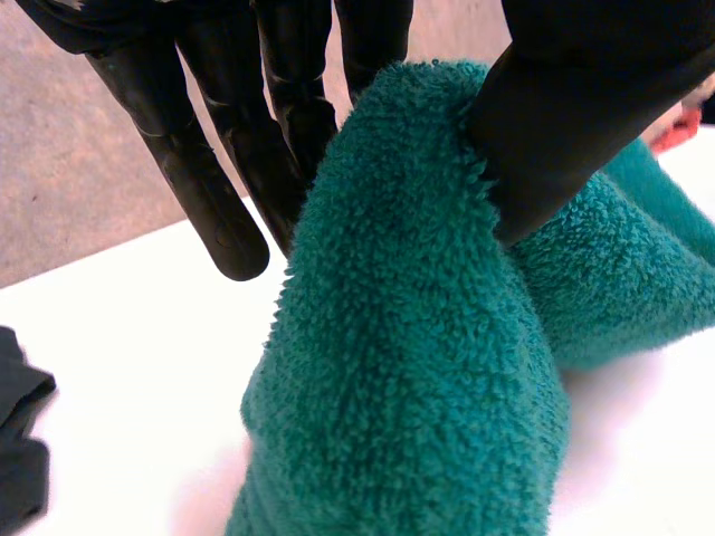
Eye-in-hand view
the point at (168,486) depth value ... 281mm
closer: the point at (168,431) or the point at (64,393) ... the point at (168,431)
camera-to-point at (132,430) distance ... 326mm
depth of the point at (228,289) ... 479mm
spatial distance the point at (168,431) to the point at (132,430) ... 30mm
range to the point at (213,508) ... 262mm
the point at (104,275) z-depth ... 572mm
